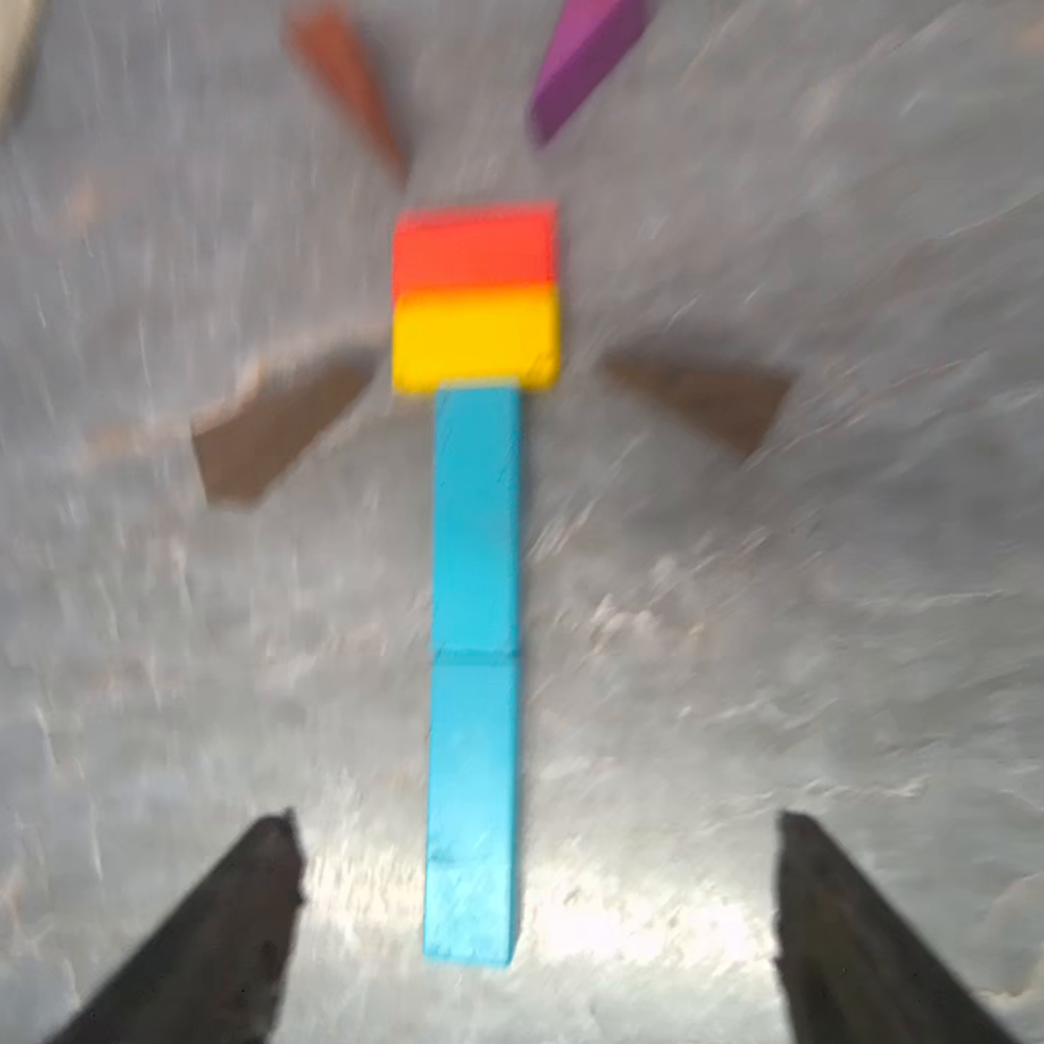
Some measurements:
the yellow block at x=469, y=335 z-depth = 0.257 meters.
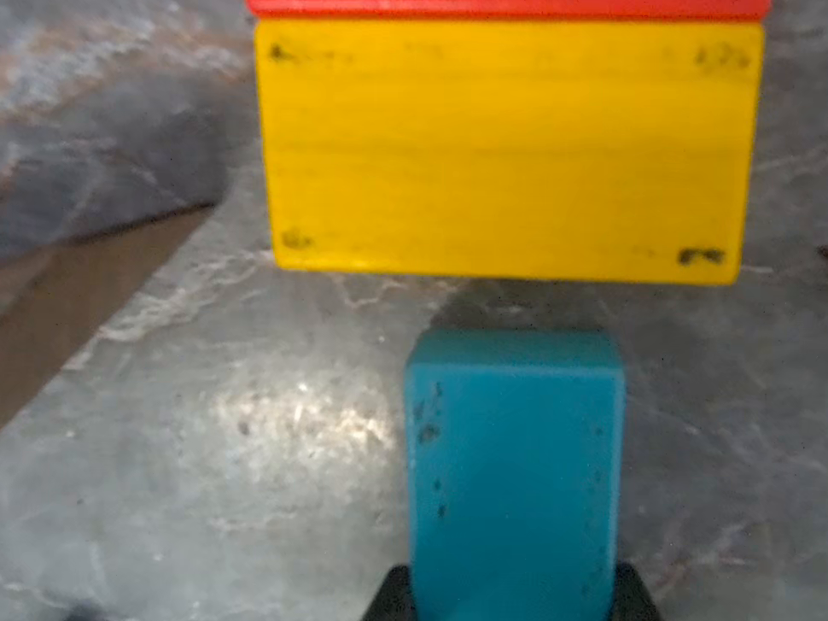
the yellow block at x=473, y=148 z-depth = 0.069 meters.
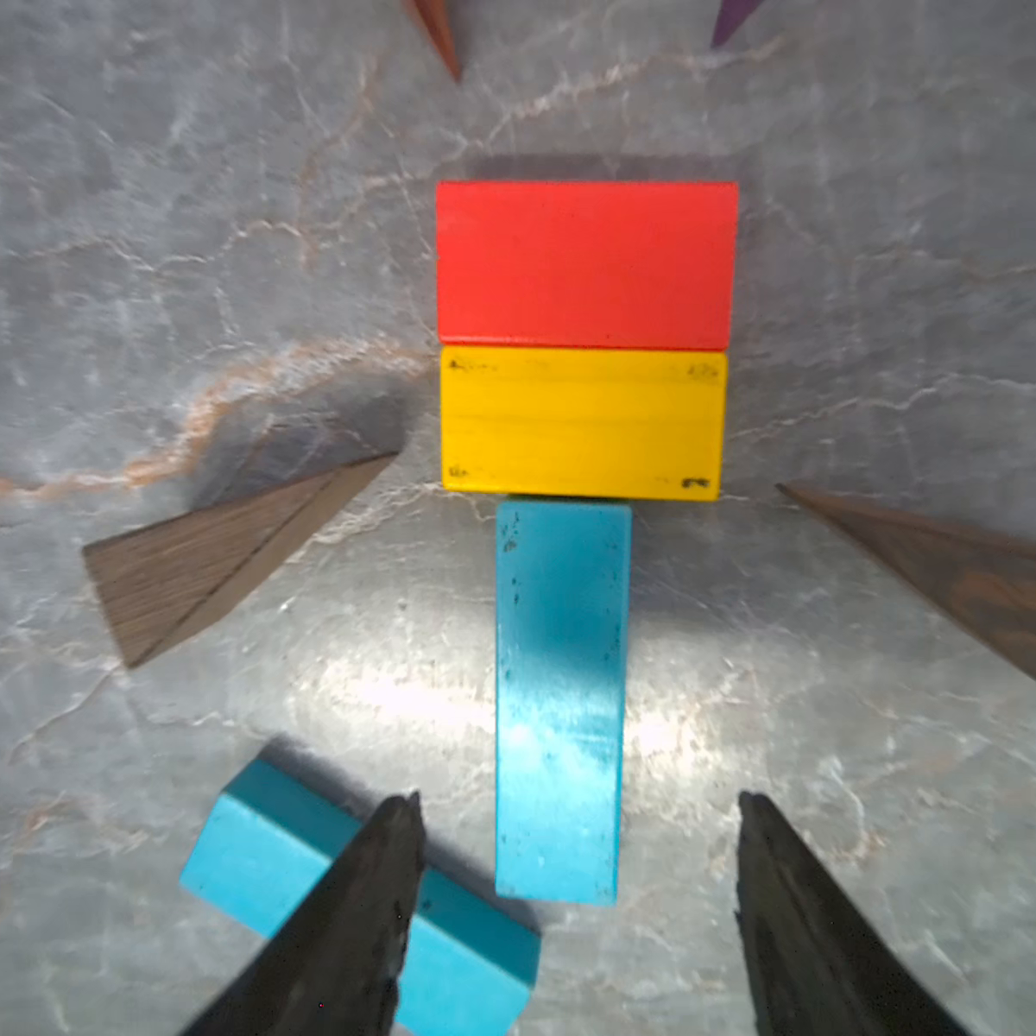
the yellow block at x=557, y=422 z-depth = 0.122 meters.
